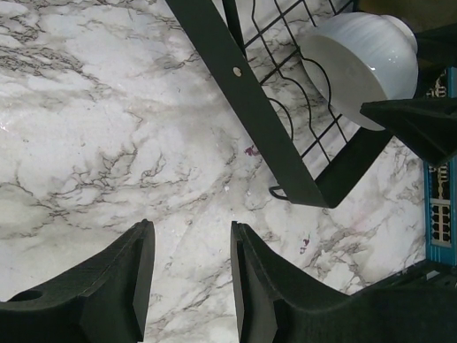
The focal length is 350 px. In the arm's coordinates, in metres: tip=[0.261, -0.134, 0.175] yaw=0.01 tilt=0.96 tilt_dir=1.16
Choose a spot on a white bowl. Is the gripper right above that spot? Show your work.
White bowl: at (365, 52)
Spot straight below the gripper: (102, 204)
Error right in the picture ~ 0.186 m
Error up in the picture ~ 0.123 m
Picture right, in the arm's axes = (cos(yaw), sin(yaw)) = (cos(0.01), sin(0.01)) = (1.000, 0.010)
Picture up, in the arm's axes = (-sin(yaw), cos(yaw)) = (-0.010, 1.000)
Move = error right * picture right + error up * picture up = 0.186 * (1.000, 0.010) + 0.123 * (-0.010, 1.000) = (0.185, 0.125) m
Target = tip + move = (0.261, -0.134) + (0.185, 0.125) = (0.446, -0.009) m
Length of the move = sqrt(0.185**2 + 0.125**2) = 0.223 m
Lined up (within 0.02 m)? 0.223 >= 0.02, so no
